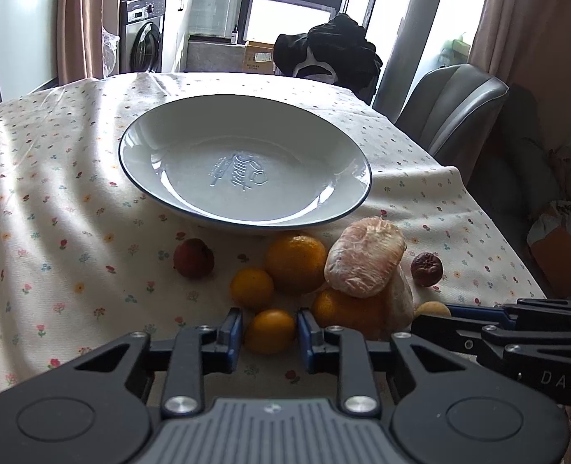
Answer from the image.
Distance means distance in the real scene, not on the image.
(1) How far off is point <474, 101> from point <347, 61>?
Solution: 52.6 cm
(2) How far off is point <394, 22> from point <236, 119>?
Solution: 155.0 cm
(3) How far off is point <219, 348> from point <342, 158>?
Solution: 22.0 cm
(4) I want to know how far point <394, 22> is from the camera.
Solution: 128.6 cm
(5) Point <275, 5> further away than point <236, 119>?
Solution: Yes
